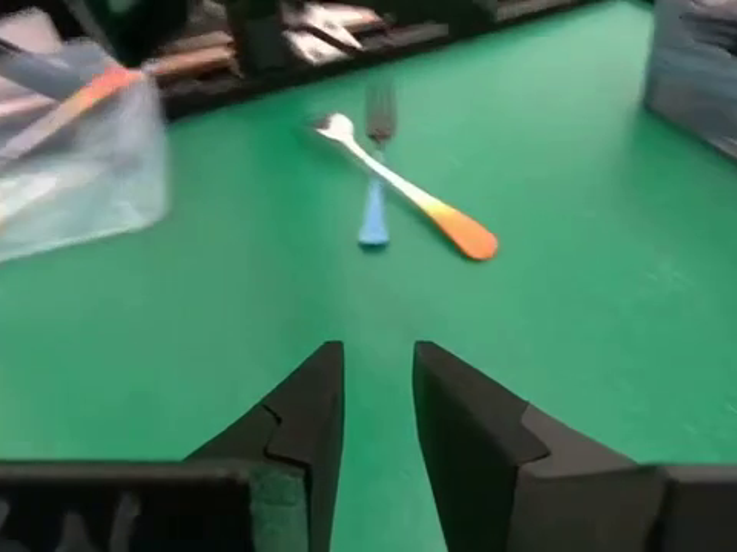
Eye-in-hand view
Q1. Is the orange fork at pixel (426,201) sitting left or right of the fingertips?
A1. Right

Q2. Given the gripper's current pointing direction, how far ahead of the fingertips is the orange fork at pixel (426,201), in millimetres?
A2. About 222 mm

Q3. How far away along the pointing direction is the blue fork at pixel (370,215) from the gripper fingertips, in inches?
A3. About 8.7 in

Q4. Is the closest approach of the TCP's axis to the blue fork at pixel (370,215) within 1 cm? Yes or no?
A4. No

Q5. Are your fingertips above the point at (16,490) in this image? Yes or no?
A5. Yes

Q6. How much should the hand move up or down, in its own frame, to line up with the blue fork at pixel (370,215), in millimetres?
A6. 20 mm down

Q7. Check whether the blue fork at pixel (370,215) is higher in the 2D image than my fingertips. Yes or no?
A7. Yes

